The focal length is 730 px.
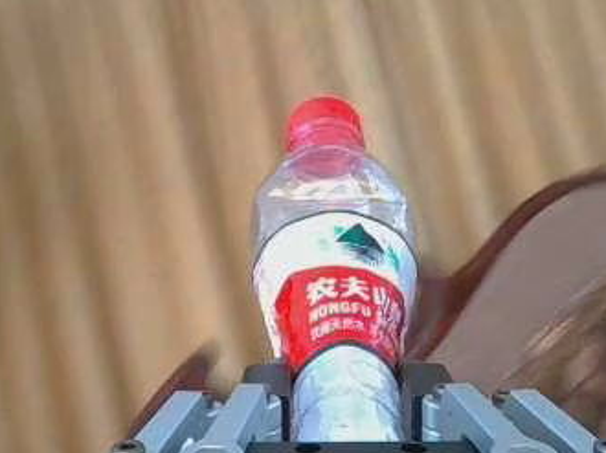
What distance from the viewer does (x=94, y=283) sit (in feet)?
7.462

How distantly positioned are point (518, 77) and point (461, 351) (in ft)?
3.693

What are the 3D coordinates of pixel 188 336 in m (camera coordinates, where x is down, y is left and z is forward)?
(0.347, 0.361, 2.295)

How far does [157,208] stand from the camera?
7.577ft

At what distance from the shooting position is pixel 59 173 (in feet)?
7.478

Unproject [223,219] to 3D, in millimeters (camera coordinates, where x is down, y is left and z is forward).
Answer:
(-24, 256, 2334)

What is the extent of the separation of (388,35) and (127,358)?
4.459 feet

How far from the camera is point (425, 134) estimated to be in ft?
7.969

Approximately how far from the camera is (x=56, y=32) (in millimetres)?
2303

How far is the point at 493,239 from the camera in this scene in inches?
73.19

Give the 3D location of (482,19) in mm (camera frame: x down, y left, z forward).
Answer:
(-716, -618, 2475)

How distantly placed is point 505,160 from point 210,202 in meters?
1.008

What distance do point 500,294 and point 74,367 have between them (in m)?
1.308

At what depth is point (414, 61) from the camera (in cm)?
243.7

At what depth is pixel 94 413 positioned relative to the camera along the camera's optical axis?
7.397 ft

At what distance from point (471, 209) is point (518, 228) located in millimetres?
577

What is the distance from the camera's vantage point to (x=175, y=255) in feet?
7.569

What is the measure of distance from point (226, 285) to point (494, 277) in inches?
34.11
